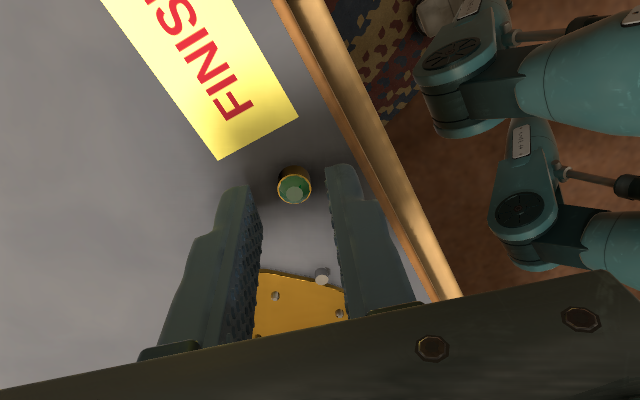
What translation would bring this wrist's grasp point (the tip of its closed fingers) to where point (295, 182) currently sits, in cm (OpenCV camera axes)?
(0.1, -0.6, 0.2)

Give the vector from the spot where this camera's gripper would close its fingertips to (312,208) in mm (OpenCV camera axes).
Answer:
(7, 4, 20)

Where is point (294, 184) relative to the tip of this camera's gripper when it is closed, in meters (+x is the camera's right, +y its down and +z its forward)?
(0.001, -0.005, 0.002)

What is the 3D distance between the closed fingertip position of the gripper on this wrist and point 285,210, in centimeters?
2.1

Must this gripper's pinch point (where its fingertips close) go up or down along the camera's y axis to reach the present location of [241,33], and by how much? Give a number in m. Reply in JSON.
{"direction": "up", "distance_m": 0.055}

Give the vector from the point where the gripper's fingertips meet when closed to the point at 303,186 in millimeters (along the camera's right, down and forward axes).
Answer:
(4, -5, 3)

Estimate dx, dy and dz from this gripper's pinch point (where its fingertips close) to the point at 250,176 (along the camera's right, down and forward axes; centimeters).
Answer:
(-1.8, -0.9, 1.1)

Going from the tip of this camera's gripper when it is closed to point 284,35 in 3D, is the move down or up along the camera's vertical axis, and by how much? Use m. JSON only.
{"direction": "up", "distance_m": 0.055}

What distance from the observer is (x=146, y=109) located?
0.484 feet

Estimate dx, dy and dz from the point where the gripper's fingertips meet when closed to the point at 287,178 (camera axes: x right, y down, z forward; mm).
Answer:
(-2, -8, 3)

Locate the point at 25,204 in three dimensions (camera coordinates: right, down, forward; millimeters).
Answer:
(-117, 2, 163)

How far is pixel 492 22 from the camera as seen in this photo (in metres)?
0.537

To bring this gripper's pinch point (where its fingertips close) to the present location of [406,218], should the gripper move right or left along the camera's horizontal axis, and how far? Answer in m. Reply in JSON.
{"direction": "right", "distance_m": 0.051}

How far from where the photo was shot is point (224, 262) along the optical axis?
109mm

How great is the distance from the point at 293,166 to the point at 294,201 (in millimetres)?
14

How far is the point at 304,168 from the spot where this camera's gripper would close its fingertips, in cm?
1.7

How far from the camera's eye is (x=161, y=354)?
0.080 m

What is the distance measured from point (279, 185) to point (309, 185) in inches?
0.45

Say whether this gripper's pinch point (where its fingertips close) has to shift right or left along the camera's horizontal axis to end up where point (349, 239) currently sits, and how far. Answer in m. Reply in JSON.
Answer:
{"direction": "right", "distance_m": 0.018}
